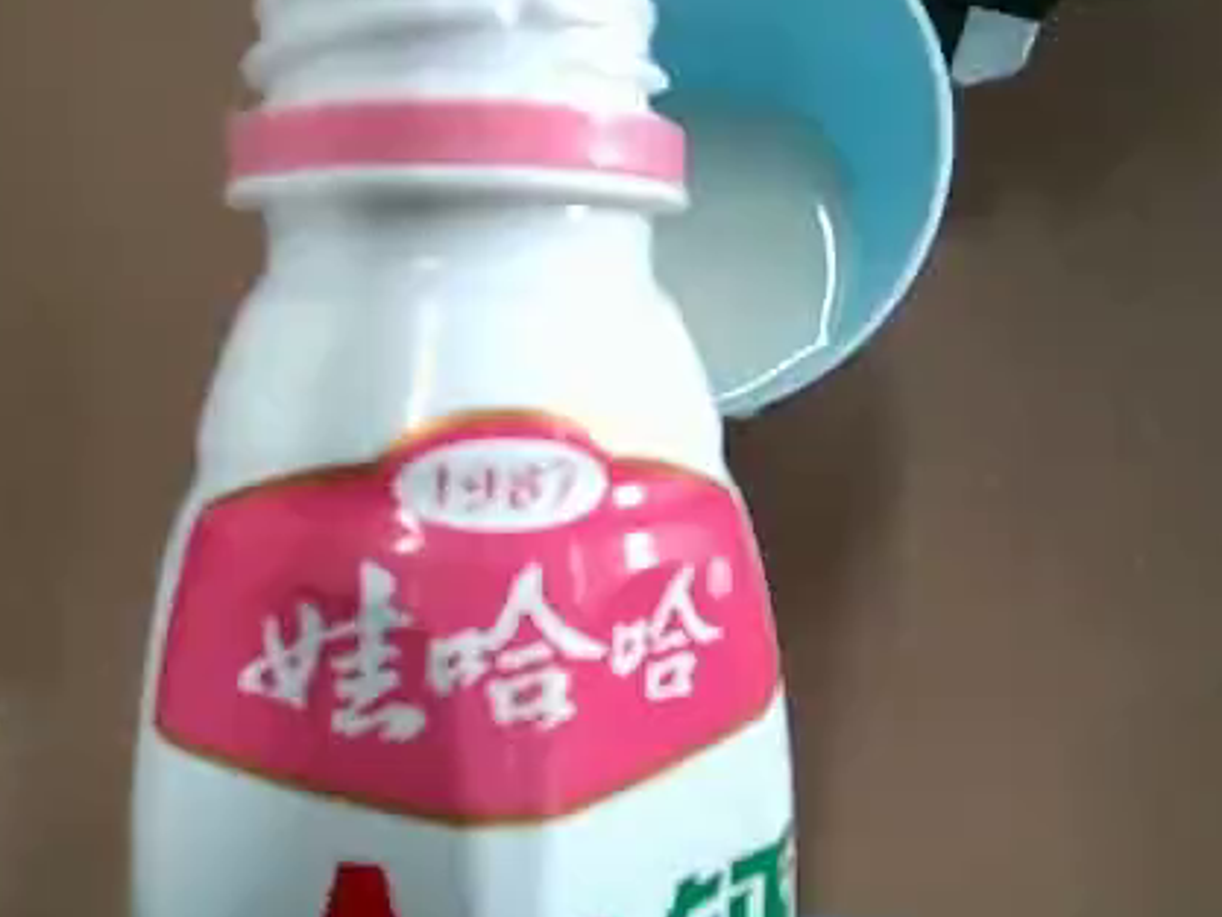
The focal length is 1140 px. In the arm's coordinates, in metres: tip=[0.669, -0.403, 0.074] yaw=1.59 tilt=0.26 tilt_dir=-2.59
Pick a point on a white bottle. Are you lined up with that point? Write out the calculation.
White bottle: at (473, 637)
Going straight down, the gripper lands at: (609, 762)
Error right in the image ~ 0.012 m (as if seen from straight overhead; perspective puts the point's pixel left of the landing spot)
Error up in the image ~ 0.033 m
Image right, in the arm's axes = (cos(yaw), sin(yaw)) = (cos(1.59), sin(1.59)) = (-0.019, 1.000)
Image up, in the arm's axes = (-sin(yaw), cos(yaw)) = (-1.000, -0.019)
Move = error right * image right + error up * image up = 0.012 * (-0.019, 1.000) + 0.033 * (-1.000, -0.019) = (-0.033, 0.011) m
Goal = tip + move = (0.669, -0.403) + (-0.033, 0.011) = (0.636, -0.392) m
Length of the move = sqrt((-0.033)**2 + 0.011**2) = 0.035 m
Lined up (within 0.02 m)? 0.035 >= 0.02, so no
